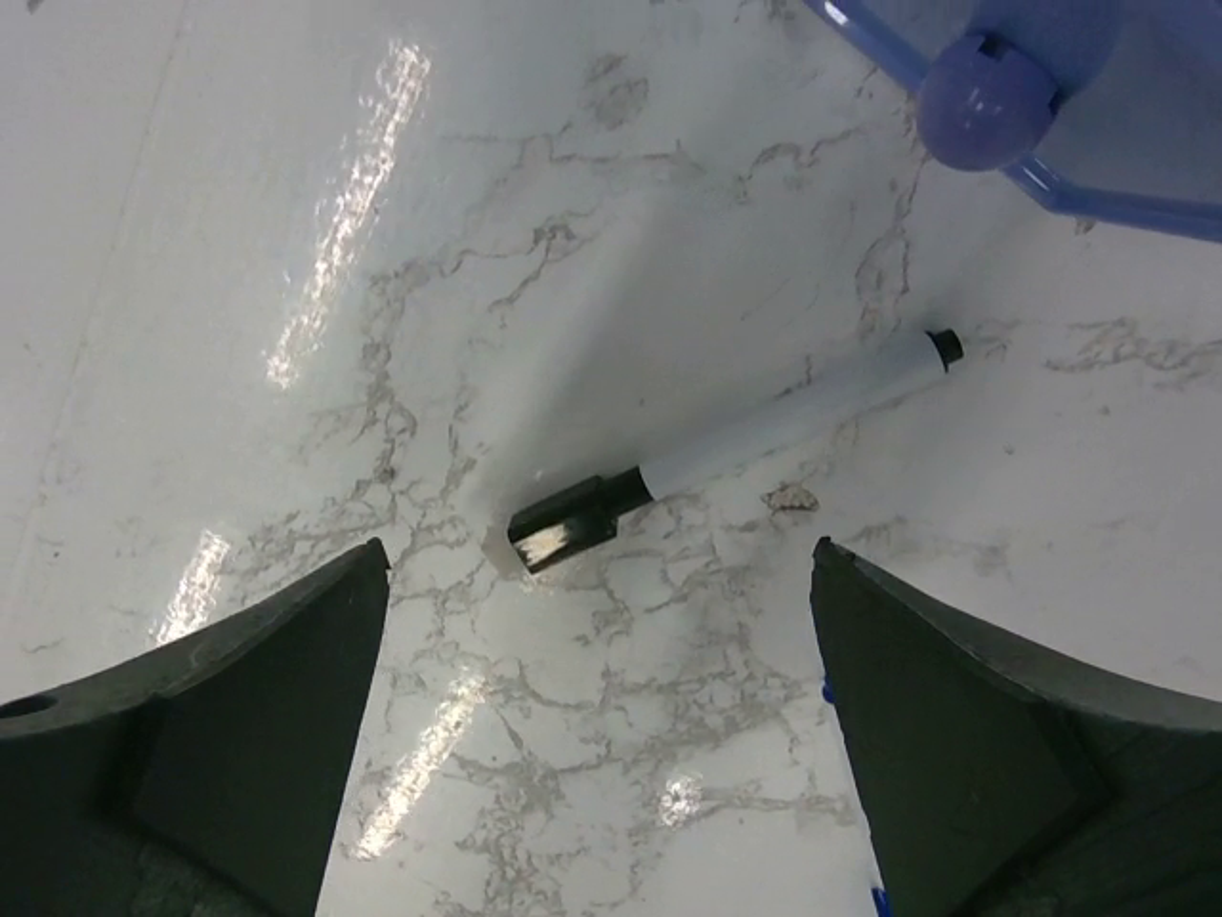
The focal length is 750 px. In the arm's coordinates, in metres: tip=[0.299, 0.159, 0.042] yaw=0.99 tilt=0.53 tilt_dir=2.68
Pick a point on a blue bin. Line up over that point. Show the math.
Blue bin: at (1089, 100)
Going straight down, the gripper lands at: (604, 526)
Error right in the picture ~ 0.068 m
Error up in the picture ~ 0.080 m
Picture right, in the arm's axes = (cos(yaw), sin(yaw)) = (cos(0.99), sin(0.99)) = (0.549, 0.836)
Picture up, in the arm's axes = (-sin(yaw), cos(yaw)) = (-0.836, 0.549)
Move = error right * picture right + error up * picture up = 0.068 * (0.549, 0.836) + 0.080 * (-0.836, 0.549) = (-0.030, 0.101) m
Goal = tip + move = (0.299, 0.159) + (-0.030, 0.101) = (0.269, 0.260) m
Length of the move = sqrt((-0.030)**2 + 0.101**2) = 0.105 m
Lined up before moving (within 0.02 m)? 0.105 >= 0.02, so no
